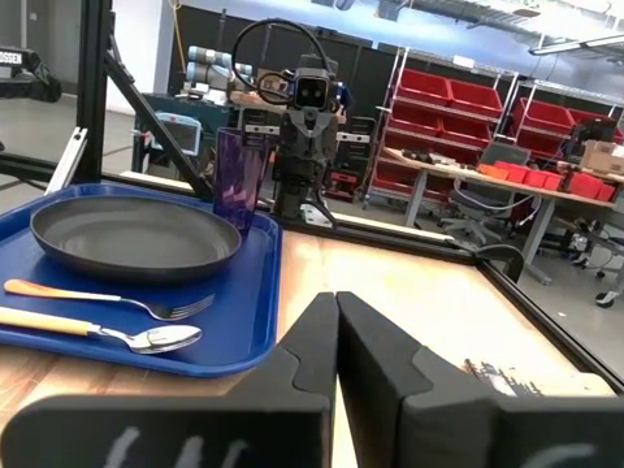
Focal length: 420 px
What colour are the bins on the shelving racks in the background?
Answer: Red
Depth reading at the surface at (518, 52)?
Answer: 15.2 ft
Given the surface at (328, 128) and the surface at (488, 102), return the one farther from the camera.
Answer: The surface at (488, 102)
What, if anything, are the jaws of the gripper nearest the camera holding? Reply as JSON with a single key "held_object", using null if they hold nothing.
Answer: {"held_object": null}
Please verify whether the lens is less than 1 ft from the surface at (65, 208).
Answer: No
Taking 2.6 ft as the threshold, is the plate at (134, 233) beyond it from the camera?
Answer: No
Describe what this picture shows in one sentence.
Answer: A robot gripper is over a wooden tabletop next to a tray set with a plate, a fork, a spoon and a tumbler, with another robot arm and a workshop full of shelves and bins behind.
